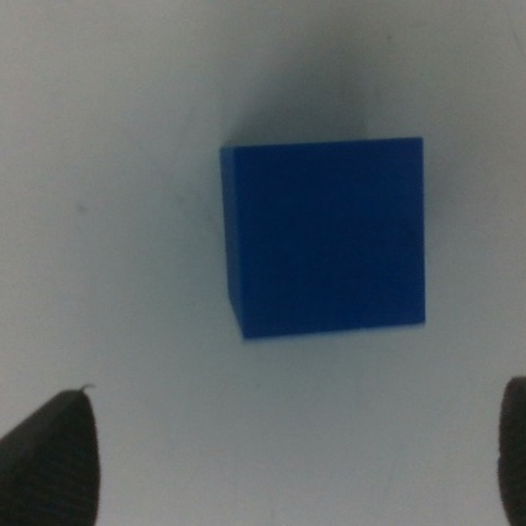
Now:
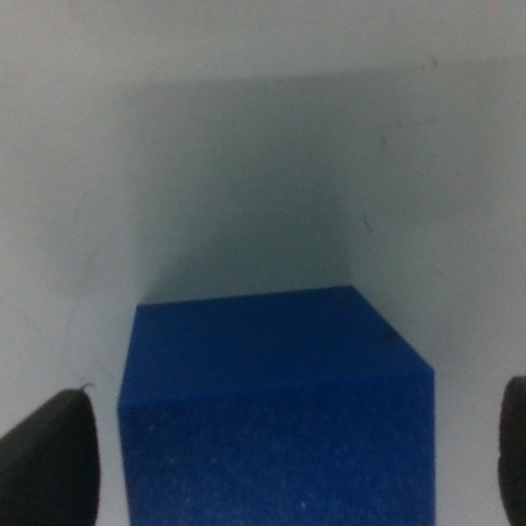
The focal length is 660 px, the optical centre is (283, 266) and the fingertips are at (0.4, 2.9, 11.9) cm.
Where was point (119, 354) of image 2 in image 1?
[205, 182]
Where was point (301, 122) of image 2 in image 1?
[334, 21]
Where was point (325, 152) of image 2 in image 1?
[350, 43]
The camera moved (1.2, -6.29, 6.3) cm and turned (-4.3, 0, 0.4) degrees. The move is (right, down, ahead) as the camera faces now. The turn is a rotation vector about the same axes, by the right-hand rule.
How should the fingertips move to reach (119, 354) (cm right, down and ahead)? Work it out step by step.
In image 1: (205, 182)
Lens distortion: small
Without the rotation = (205, 182) rotated by (4.3, 0, -0.4) degrees = (203, 132)
Disparity in y = 132 - 354 = -222 px
Pixels from centre = 132 - 266 = -134 px
Depth = (focal length * move down - pixels from centre * move ahead) / disparity = (660 * (-6.29) - (-134) * 6.3) / (-222) = (-4151.4 - (-844.2)) / (-222) = -3307.2 / (-222) = 14.9 cm
Right of the camera = (x - centre x) * depth / focal length = (119 - 283) * 14.9 / 660 = -3.7 cm
Down from the camera = (y - centre y) * depth / focal length = (354 - 266) * 14.9 / 660 = 2.0 cm
Offset = (right, down, depth) - fingertips = (-3.7, 2.0, 14.9) - (0.4, 2.9, 11.9) = (-4.1, -0.9, 3.0) cm
Between the fingers? no
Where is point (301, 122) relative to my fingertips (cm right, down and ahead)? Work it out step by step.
In image 1: (334, 21)
Lens distortion: small
Without the rotation = (334, 21) rotated by (4.3, 0, -0.4) degrees = (334, -37)
Disparity in y = -37 - 122 = -159 px
Pixels from centre = -37 - 266 = -303 px
Depth = (focal length * move down - pixels from centre * move ahead) / disparity = (660 * (-6.29) - (-303) * 6.3) / (-159) = (-4151.4 - (-1908.9)) / (-159) = -2242.5 / (-159) = 14.1 cm
Right of the camera = (x - centre x) * depth / focal length = (301 - 283) * 14.1 / 660 = 0.4 cm
Down from the camera = (y - centre y) * depth / focal length = (122 - 266) * 14.1 / 660 = -3.1 cm
Offset = (right, down, depth) - fingertips = (0.4, -3.1, 14.1) - (0.4, 2.9, 11.9) = (0.0, -6.0, 2.2) cm
Between the fingers? no
